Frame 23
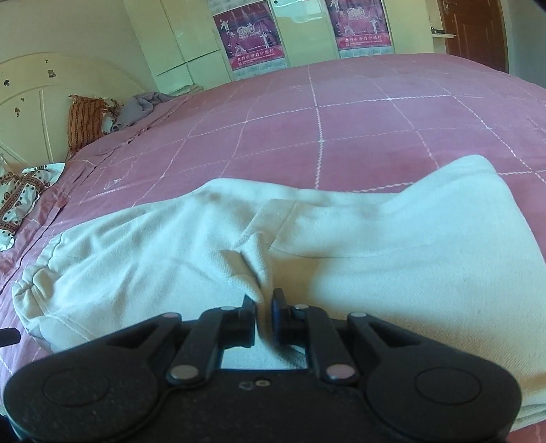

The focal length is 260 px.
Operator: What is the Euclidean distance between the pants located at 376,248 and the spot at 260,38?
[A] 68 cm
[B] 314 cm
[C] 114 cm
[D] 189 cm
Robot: D
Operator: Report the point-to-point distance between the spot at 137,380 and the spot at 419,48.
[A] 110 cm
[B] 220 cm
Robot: B
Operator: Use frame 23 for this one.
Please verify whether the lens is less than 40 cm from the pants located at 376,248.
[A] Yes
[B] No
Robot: A
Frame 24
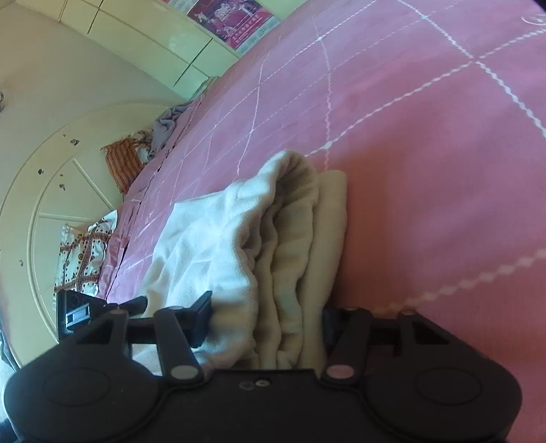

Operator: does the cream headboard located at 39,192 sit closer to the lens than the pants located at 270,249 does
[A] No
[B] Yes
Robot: A
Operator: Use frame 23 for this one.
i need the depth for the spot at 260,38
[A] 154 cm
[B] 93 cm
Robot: A
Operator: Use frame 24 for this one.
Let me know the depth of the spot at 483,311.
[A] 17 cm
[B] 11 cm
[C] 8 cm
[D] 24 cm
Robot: C
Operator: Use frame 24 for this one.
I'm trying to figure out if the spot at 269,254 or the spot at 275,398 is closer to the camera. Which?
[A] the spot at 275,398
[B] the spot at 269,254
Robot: A
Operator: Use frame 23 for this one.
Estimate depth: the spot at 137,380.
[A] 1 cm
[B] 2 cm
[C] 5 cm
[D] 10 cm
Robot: C
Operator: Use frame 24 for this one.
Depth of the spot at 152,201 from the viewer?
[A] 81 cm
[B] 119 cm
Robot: A
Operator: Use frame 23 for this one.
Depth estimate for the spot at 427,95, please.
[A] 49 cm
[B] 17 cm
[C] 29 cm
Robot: A
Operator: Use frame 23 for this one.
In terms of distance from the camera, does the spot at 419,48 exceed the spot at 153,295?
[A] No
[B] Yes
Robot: B
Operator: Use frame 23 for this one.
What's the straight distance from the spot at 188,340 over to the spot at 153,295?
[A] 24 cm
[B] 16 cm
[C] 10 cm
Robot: B
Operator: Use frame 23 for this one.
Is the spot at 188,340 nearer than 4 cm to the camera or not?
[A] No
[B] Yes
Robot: A
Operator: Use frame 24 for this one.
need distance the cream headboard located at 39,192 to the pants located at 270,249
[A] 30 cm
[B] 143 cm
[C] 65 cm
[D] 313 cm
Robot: B
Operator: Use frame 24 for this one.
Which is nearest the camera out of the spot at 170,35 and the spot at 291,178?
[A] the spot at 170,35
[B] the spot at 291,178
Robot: B
